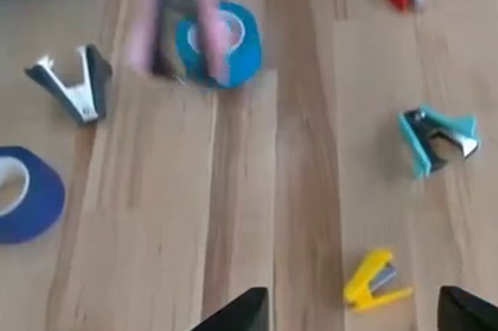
Input: If one person said the grey staple remover at pixel (84, 105) is left of the yellow stapler and another said the yellow stapler is left of the grey staple remover at pixel (84, 105), which claim would be right, the first claim or the second claim?
(A) the second claim (B) the first claim
Output: B
Input: If the image is read out row by row starting from the top, is the yellow stapler reached before the dark blue tape?
(A) no (B) yes
Output: A
Input: If I stand where the camera is, which way do I move my hand to go from the grey staple remover at pixel (84, 105) to the dark blue tape, right or left?
(A) left (B) right
Output: A
Input: Which side of the frame, left or right, would you cut away to lose the teal staple remover at pixel (443, 131) while keeping the dark blue tape?
(A) right (B) left
Output: A
Input: If the camera panned left, would the yellow stapler's distance from the centre of the view grow?
(A) no (B) yes
Output: B
